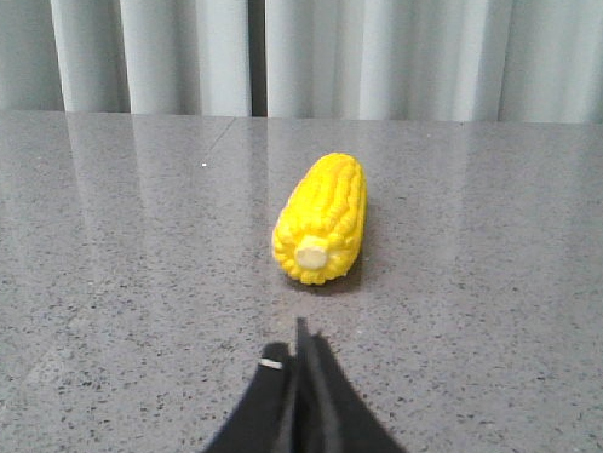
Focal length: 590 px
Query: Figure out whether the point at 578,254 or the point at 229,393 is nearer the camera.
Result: the point at 229,393
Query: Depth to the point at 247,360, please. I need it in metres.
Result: 0.277 m
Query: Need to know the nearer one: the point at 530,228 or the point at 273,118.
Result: the point at 530,228
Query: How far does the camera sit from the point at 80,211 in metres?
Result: 0.446 m
